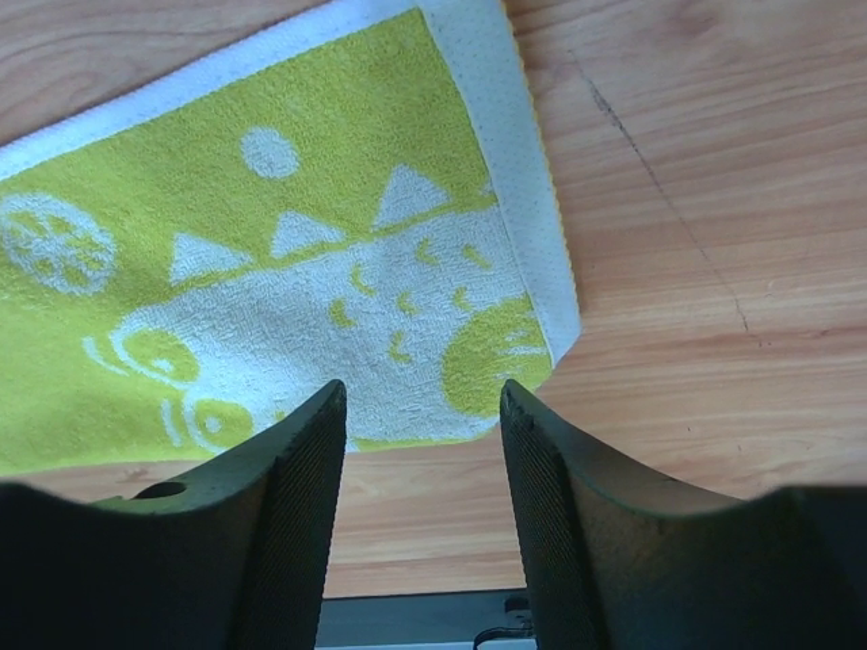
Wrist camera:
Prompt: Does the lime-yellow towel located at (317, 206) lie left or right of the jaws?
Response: Left

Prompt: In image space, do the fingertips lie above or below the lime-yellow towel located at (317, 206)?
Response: Below

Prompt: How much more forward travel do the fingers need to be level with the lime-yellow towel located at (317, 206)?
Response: 0.038 metres

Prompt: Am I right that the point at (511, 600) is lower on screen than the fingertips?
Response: Yes

